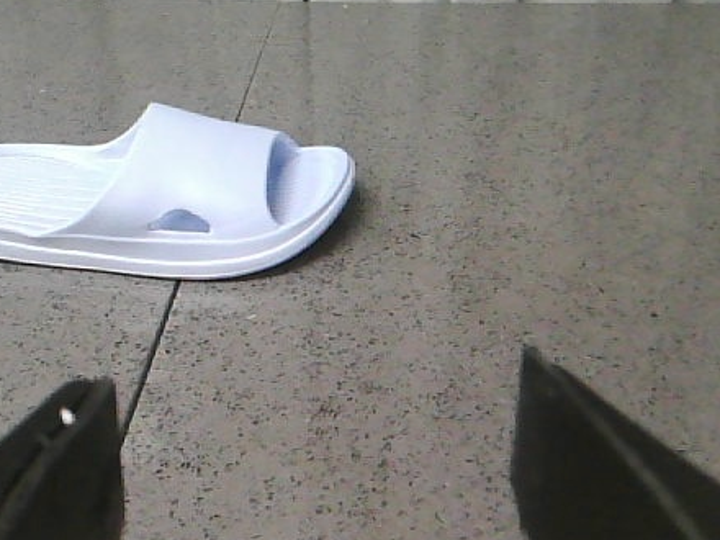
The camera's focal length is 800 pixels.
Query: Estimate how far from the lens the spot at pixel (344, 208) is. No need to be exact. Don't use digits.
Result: Forty-seven centimetres
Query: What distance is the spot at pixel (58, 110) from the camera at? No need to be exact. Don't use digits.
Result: Fifty-six centimetres
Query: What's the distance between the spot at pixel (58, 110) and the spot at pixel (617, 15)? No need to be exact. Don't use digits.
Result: Forty-seven centimetres
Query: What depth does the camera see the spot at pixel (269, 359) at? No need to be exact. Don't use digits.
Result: Thirty-eight centimetres
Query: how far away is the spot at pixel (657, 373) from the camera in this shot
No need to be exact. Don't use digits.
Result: Thirty-eight centimetres
